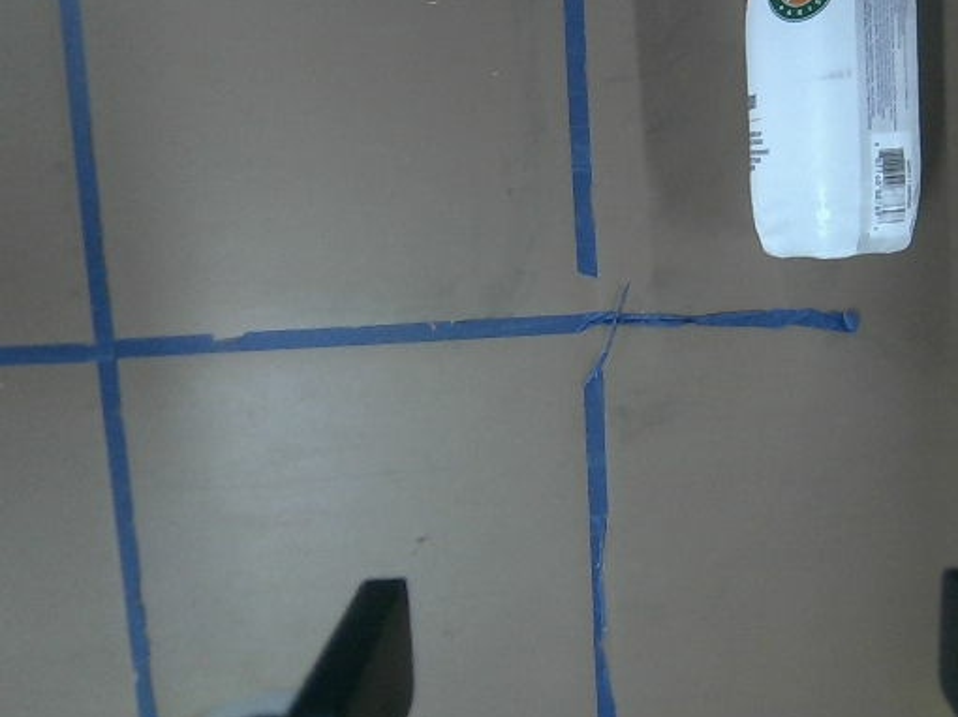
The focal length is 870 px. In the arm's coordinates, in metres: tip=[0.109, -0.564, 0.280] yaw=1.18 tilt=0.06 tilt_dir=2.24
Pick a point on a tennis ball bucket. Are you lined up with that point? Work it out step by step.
Tennis ball bucket: pixel (836, 55)
Spot straight below the gripper: (618, 365)
Offset right in the picture ≈ 0.090 m
Offset up in the picture ≈ 0.138 m
Picture right, in the arm's axes = (cos(yaw), sin(yaw)) = (cos(1.18), sin(1.18)) = (0.381, 0.925)
Picture up, in the arm's axes = (-sin(yaw), cos(yaw)) = (-0.925, 0.381)
Move = offset right × picture right + offset up × picture up = 0.090 × (0.381, 0.925) + 0.138 × (-0.925, 0.381) = (-0.093, 0.136) m
New position = tip + move = (0.109, -0.564) + (-0.093, 0.136) = (0.016, -0.428) m
Length of the move = √((-0.093)² + 0.136²) = 0.165 m
Lined up (within 0.02 m)? 0.165 ≥ 0.02, so no
